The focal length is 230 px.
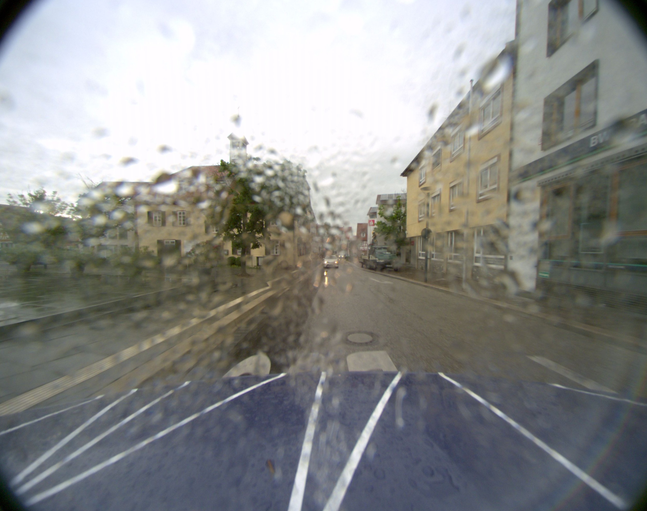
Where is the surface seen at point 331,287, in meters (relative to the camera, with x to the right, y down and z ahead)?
(0.32, 1.50, 11.57)

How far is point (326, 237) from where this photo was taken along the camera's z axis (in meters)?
72.0

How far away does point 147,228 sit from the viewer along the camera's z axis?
78.1 ft

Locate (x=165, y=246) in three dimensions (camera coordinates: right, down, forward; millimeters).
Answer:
(-16775, -1187, 23874)

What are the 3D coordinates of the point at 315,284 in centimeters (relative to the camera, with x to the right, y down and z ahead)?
(-50, 148, 1298)

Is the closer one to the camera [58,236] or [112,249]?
[58,236]

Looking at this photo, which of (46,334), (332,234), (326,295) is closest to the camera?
(46,334)

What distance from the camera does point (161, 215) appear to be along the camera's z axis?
2358 centimetres

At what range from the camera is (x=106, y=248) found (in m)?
44.1

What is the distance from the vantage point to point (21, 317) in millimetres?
4869

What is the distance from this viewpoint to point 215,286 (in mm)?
9988

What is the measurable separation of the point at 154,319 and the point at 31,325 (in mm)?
1906

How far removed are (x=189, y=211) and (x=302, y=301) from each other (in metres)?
20.9

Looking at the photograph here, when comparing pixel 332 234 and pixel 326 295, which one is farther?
pixel 332 234

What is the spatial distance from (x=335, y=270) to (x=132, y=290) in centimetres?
1549

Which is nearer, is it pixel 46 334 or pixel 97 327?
pixel 46 334

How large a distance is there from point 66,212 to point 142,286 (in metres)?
17.2

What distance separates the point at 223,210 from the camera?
1461 centimetres

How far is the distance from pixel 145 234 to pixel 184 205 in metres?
5.02

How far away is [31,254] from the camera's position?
13.4m

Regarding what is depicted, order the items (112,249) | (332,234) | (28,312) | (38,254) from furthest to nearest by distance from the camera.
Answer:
(332,234) → (112,249) → (38,254) → (28,312)

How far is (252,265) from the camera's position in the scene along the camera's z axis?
2272 centimetres

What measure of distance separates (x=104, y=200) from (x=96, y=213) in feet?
10.5
